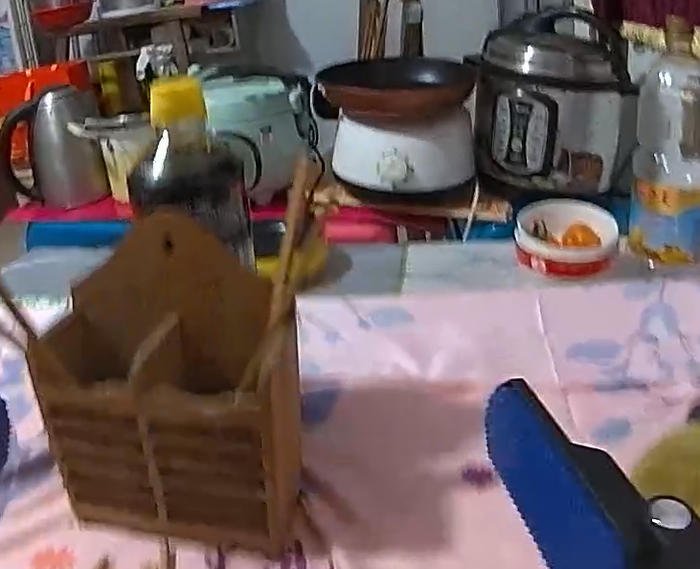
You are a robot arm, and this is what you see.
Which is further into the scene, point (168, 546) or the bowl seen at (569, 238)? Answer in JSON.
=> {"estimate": "bowl seen at (569, 238)"}
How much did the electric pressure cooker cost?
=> I can't tell its price from the photo.
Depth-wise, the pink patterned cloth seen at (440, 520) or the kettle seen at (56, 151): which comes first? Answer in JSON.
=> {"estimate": "pink patterned cloth"}
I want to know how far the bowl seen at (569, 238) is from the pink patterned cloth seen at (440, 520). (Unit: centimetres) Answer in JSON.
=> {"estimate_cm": 39.5}
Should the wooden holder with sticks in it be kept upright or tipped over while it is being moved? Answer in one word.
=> Upright
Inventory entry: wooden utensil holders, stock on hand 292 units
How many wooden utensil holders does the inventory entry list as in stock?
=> The entry lists 292 units in stock.
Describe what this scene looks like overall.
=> This is a crowded kitchen area, with a wooden utensil holder standing on a pink floral cloth in the foreground. Behind it are bottles, a small bowl and several cooking appliances, including a kettle and a pan on a white base. Part of a blue and black gripper shows at the lower right.
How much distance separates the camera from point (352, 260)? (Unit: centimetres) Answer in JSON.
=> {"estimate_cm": 74.0}
